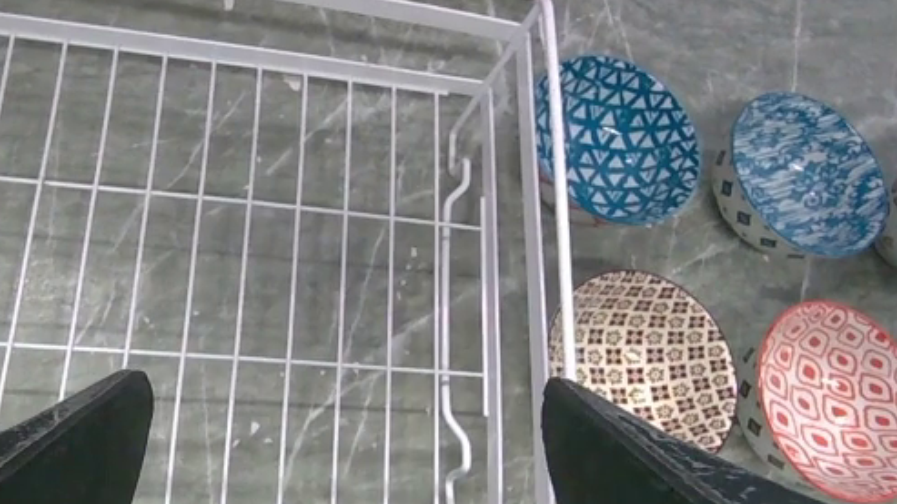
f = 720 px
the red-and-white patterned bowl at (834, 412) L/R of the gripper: Right.
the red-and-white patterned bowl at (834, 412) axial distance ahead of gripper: 6.3 inches.
